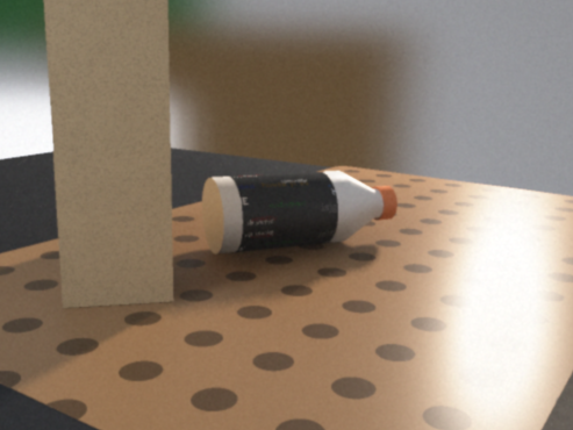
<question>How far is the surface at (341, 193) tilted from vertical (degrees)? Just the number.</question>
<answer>35</answer>
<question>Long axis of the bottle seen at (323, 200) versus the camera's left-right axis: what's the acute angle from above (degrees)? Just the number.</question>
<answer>23</answer>
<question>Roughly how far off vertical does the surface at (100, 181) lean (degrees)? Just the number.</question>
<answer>0</answer>
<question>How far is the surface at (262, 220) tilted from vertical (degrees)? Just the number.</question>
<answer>3</answer>
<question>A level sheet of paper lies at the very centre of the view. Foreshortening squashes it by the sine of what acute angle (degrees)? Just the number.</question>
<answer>14</answer>
